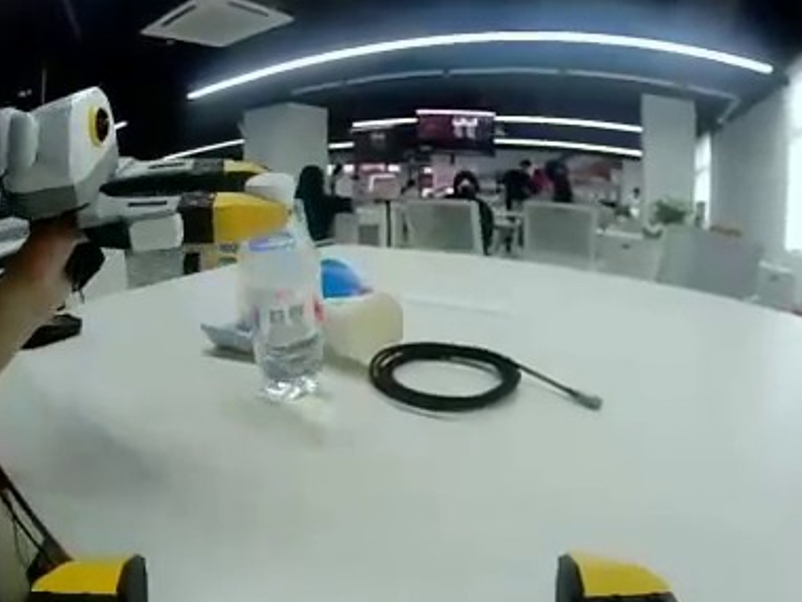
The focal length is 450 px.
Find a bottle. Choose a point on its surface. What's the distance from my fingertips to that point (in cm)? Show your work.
Where the fingertips would meet: pixel (375, 544), depth ~ 12.8 cm
Bottle: pixel (281, 269), depth ~ 29.9 cm
Ahead = object depth - fingertip depth = 29.9 - 12.8 = 17.1 cm
Right of the fingertips ~ -5.0 cm
Down from the fingertips ~ -11.9 cm
Straight-line distance = sqrt(ahead**2 + right**2 + down**2) = sqrt(17.1**2 + (-5.0)**2 + (-11.9)**2) = 21.4 cm
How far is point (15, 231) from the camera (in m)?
0.734
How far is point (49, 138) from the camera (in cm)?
19.4
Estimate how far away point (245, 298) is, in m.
0.313
